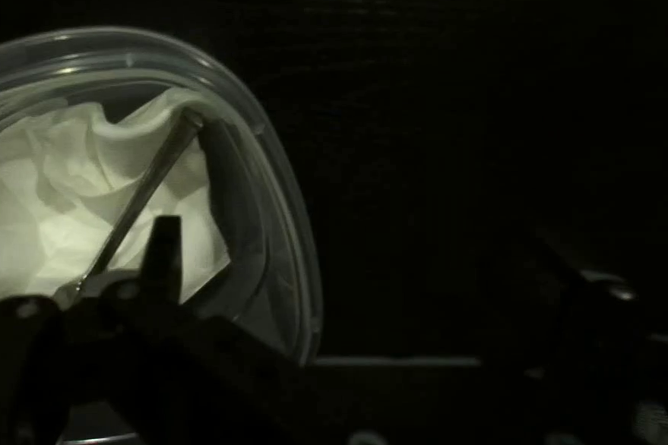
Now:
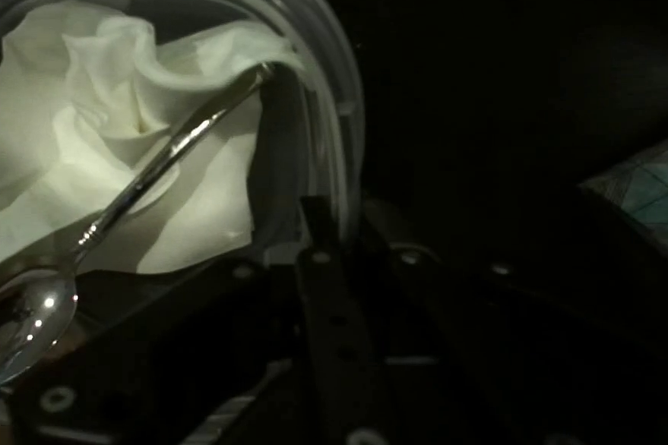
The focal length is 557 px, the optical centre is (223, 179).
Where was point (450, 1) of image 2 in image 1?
[393, 193]
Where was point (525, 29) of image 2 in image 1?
[457, 231]
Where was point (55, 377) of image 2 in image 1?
on the gripper
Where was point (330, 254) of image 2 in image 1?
on the gripper
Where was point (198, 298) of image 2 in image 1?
on the gripper
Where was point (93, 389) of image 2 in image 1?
on the gripper
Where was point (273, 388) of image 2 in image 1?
on the gripper
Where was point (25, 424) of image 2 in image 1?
on the gripper
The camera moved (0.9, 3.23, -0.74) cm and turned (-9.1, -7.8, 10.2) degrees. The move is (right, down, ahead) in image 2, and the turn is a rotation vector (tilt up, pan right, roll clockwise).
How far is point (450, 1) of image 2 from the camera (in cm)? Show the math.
In image 1: (393, 193)
Lens distortion: small
Corrected for the turn = (393, 193) rotated by (9.1, 7.8, -10.2) degrees = (474, 63)
Shift in y = 63 - 1 = 62 px
Pixels from centre = 63 - 179 = -116 px
Depth = (focal length * move down - pixels from centre * move ahead) / shift = (557 * 3.23 - (-116) * (-0.74)) / 62 = (1799.11 - 85.84) / 62 = 1713.27 / 62 = 27.6 cm
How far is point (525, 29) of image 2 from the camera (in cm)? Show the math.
In image 1: (457, 231)
Lens distortion: small
Corrected for the turn = (457, 231) rotated by (9.1, 7.8, -10.2) degrees = (551, 91)
Shift in y = 91 - 29 = 62 px
Pixels from centre = 91 - 179 = -88 px
Depth = (focal length * move down - pixels from centre * move ahead) / shift = (557 * 3.23 - (-88) * (-0.74)) / 62 = (1799.11 - 65.12) / 62 = 1733.99 / 62 = 28.0 cm
